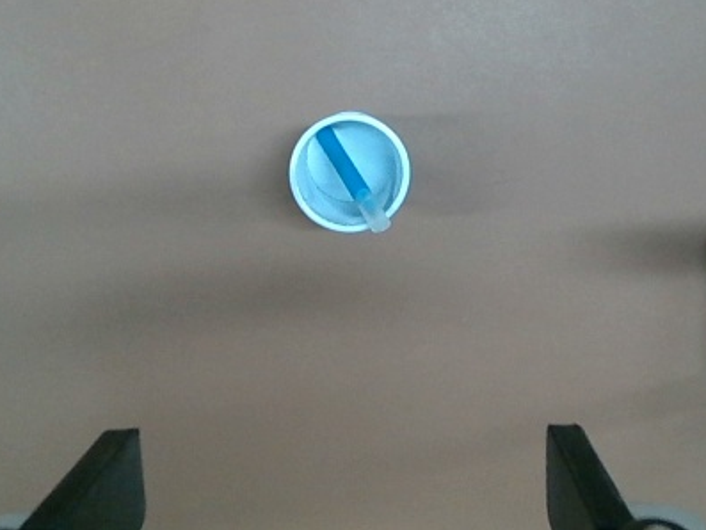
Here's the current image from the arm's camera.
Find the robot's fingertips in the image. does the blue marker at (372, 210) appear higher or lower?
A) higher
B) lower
A
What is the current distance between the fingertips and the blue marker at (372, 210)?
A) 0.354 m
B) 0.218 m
A
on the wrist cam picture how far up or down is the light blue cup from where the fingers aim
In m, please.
0.010 m up.
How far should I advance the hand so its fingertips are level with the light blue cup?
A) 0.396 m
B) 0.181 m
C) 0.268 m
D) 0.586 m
A
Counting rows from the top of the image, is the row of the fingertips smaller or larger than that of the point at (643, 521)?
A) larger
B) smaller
B
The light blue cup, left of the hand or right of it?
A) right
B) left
B
